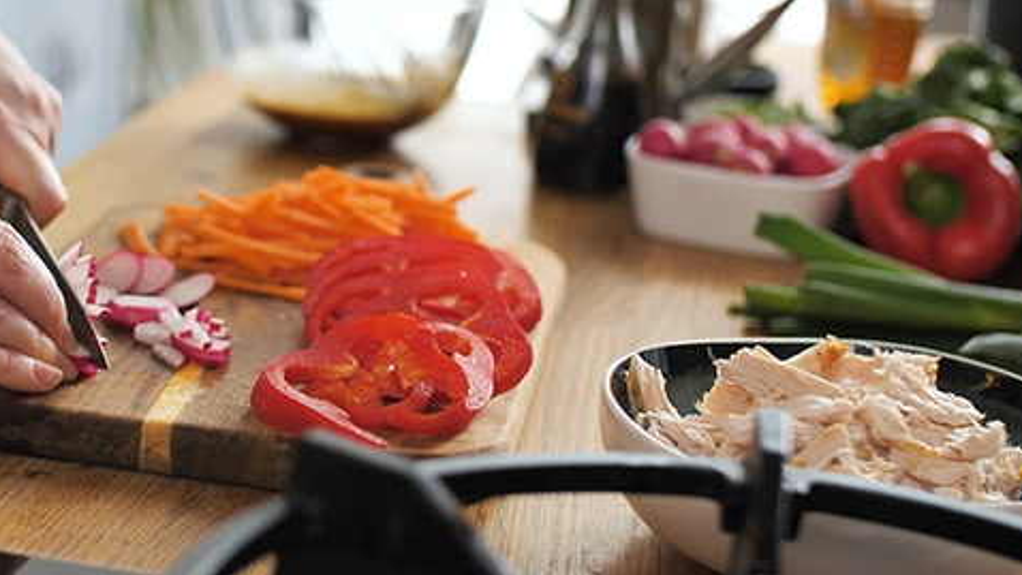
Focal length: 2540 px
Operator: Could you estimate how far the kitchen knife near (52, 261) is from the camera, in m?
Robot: About 1.095 m.
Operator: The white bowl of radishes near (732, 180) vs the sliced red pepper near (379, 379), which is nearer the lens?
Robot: The nearer one is the sliced red pepper.
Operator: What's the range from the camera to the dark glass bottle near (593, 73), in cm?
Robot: About 146.3 cm.
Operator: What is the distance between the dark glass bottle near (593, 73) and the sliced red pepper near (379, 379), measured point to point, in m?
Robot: Roughly 0.445 m.
